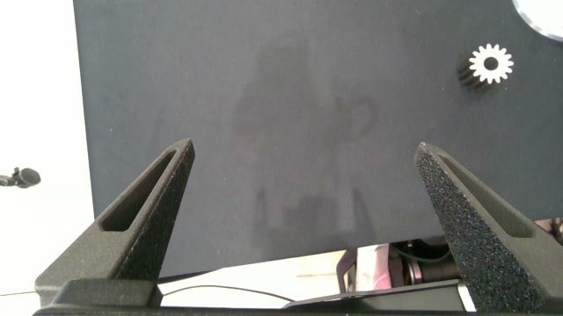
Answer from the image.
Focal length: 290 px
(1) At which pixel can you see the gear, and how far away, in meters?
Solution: column 490, row 64, 0.30 meters
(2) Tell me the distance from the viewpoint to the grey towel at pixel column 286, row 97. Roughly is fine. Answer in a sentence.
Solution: No grey towel in view, so I can't say.
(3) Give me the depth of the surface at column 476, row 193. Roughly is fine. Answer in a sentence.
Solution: The depth is 0.10 meters.
